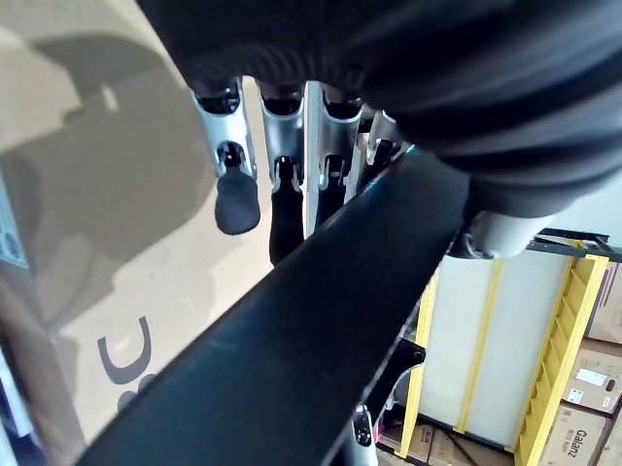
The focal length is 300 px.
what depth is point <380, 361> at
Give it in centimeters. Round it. roughly 7 cm
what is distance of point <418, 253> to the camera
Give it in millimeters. roughly 98 mm
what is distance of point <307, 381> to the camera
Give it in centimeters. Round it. roughly 7 cm
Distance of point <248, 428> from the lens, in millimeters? roughly 68 mm
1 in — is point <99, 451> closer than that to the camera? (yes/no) no
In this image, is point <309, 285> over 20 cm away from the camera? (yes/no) no
